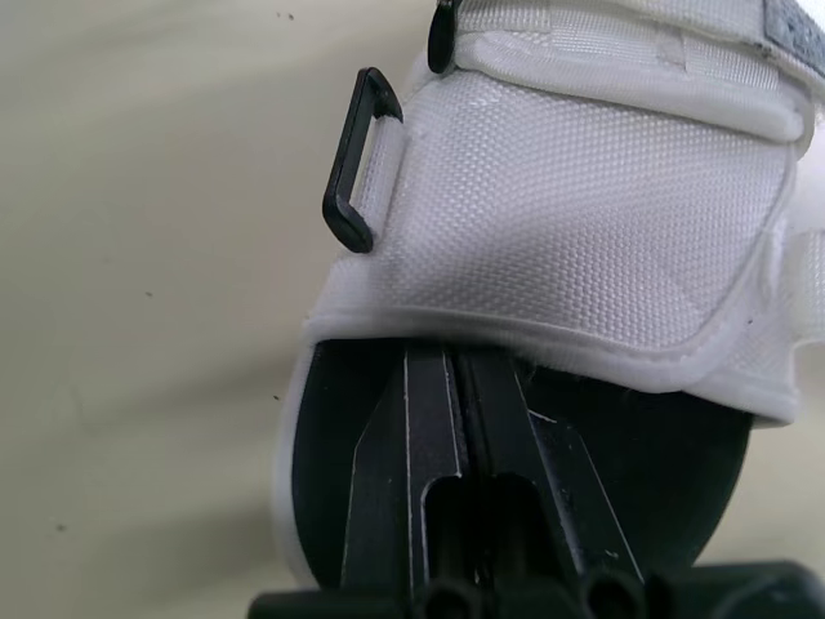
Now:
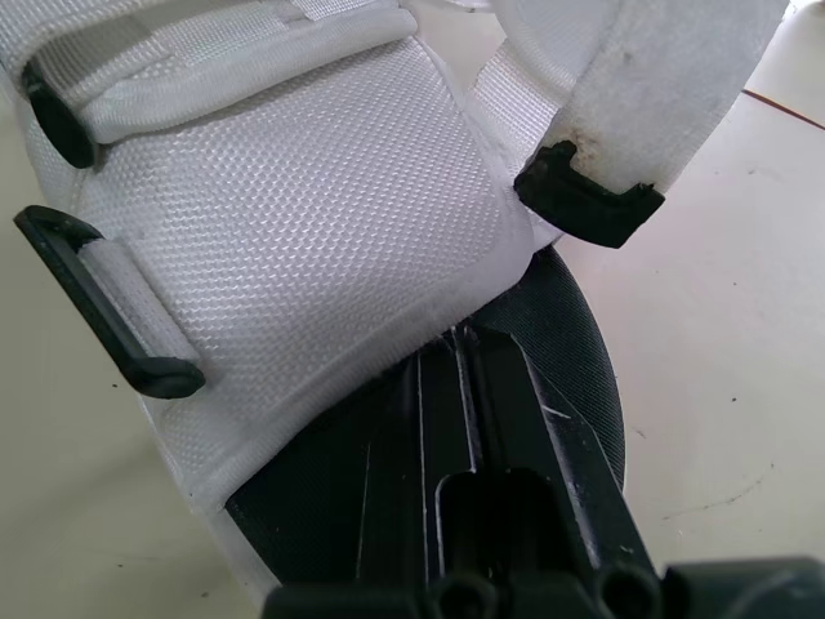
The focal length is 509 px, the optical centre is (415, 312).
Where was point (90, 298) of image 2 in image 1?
moved
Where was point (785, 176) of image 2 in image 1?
out of view
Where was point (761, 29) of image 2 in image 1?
out of view
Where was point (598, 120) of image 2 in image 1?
out of view
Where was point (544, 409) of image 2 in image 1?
on the gripper
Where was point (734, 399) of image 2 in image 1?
out of view
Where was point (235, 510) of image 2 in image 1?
on the gripper
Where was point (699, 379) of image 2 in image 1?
out of view
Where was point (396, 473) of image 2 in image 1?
on the gripper
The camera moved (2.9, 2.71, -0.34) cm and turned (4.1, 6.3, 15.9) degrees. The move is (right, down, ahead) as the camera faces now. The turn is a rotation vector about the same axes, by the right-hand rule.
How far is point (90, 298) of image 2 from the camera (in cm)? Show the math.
Match in image 1: it moved, so can't triangulate
Depth ≈ 6.7 cm
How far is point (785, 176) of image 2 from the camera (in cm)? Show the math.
Match in image 1: out of view, so can't triangulate
Depth ≈ 20.1 cm
